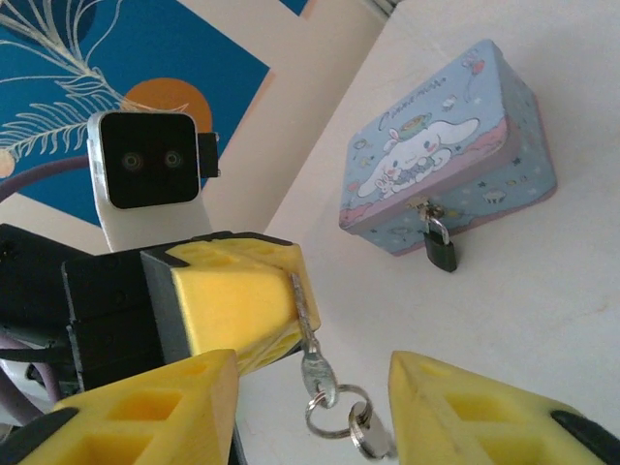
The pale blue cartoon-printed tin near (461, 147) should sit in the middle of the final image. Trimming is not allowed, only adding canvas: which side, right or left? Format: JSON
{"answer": "right"}
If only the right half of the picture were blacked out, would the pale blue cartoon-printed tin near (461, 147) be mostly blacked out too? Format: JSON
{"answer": "yes"}
